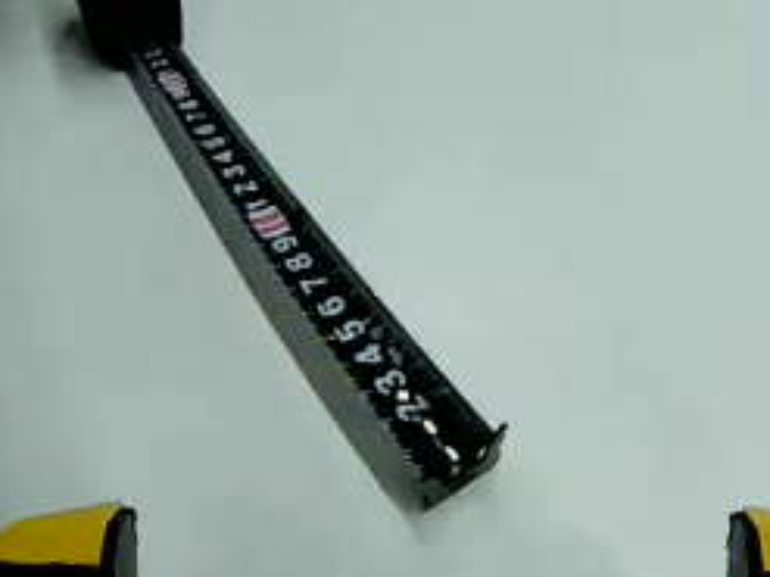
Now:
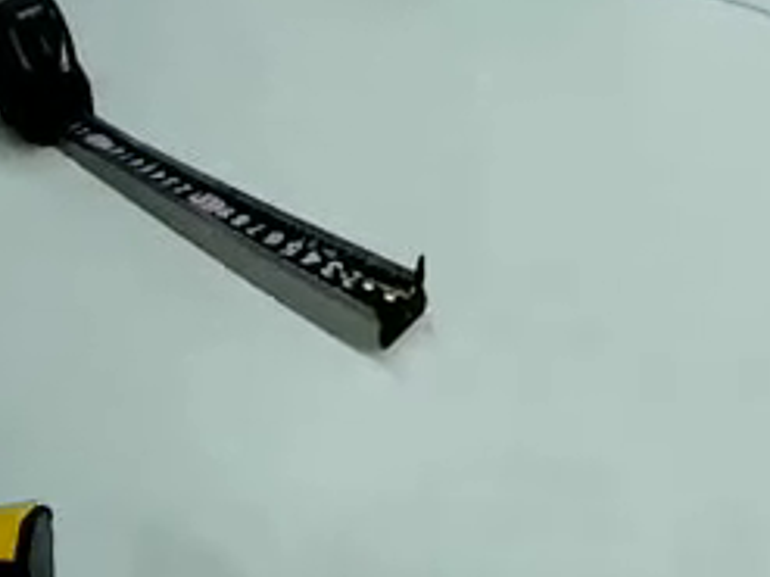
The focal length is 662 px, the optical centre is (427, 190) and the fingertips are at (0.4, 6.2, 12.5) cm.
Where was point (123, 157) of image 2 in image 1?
[192, 117]
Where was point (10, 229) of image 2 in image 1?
[61, 174]
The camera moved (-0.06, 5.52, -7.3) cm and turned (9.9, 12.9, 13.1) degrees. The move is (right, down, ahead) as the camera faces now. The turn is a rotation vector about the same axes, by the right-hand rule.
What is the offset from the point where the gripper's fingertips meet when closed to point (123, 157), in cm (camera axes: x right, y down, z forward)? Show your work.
Match in image 1: (192, 117)
Lens distortion: large, but it mostly cancels out here
Corrected for the turn = (192, 117) rotated by (-9.9, -12.9, -13.1) degrees = (8, 310)
Shift in y = 310 - 157 = 153 px
Pixels from centre = 310 - 190 = 120 px
Depth = (focal length × move down - pixels from centre × move ahead) / shift = (662 × 5.52 - 120 × (-7.3)) / 153 = (3654.24 - (-876)) / 153 = 4530.24 / 153 = 29.6 cm
Right of the camera ≈ -14.7 cm
Down from the camera ≈ -1.6 cm
From the fingertips = (right, down, depth) - fingertips = (-14.7, -1.6, 29.6) - (0.4, 6.2, 12.5) = (-15.1, -7.8, 17.1) cm
Between the fingers? no
